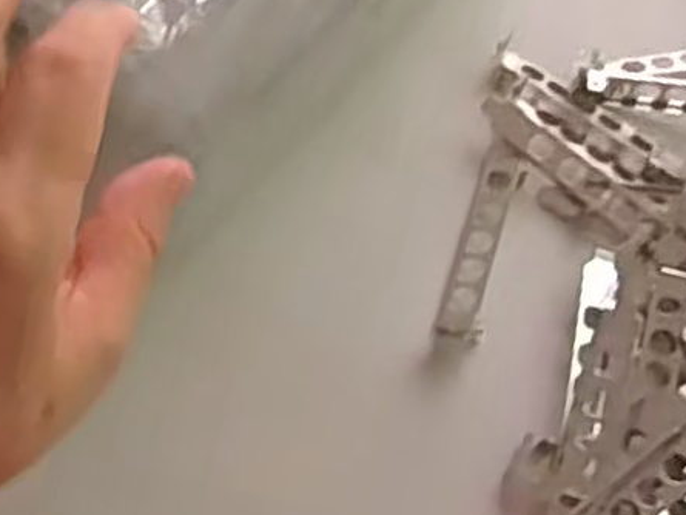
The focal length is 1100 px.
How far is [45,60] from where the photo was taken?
0.921 ft

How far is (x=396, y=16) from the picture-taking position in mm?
556

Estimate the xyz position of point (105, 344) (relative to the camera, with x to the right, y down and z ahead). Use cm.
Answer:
(-6.6, 2.4, 30.7)

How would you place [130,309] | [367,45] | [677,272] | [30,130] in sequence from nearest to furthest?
[30,130] < [130,309] < [677,272] < [367,45]

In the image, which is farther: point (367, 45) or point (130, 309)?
point (367, 45)

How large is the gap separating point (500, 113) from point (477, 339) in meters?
0.114

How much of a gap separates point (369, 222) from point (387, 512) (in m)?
0.136

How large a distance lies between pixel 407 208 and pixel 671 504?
0.179 metres

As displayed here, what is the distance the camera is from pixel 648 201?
51.9 centimetres

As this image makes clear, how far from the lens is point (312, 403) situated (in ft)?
1.569

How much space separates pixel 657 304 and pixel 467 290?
86 mm

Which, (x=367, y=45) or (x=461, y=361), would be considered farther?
(x=367, y=45)

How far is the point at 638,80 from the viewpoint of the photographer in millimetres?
544

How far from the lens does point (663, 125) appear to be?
0.549m

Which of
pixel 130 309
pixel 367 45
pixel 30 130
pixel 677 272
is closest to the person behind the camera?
pixel 30 130

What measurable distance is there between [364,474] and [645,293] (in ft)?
0.492

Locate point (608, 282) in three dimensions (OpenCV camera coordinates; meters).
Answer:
(0.121, 0.012, 0.495)

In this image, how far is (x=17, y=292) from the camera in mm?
271

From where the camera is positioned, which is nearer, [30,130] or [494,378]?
[30,130]

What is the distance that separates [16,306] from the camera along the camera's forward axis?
27.2cm

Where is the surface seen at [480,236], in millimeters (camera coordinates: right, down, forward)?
(64, -10, 510)

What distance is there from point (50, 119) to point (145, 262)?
0.057 metres

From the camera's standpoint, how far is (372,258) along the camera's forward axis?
508mm
